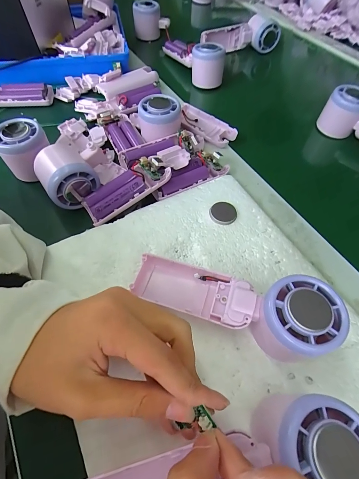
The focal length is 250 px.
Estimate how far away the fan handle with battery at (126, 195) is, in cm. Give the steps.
Opposite edges: (91, 218), (169, 167)
Real span ≈ 10.7 cm
Span in the image = sqrt((169 - 91)^2 + (218 - 167)^2) = 93 px
Distance = focal length * real span / span in the image = 250 * 10.7 / 93 = 28.8 cm
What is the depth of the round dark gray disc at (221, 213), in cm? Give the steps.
Opposite edges: (209, 213), (237, 213)
Real span ≈ 3.2 cm
Span in the image = 237 - 209 = 28 px
Distance = focal length * real span / span in the image = 250 * 3.2 / 28 = 28.6 cm
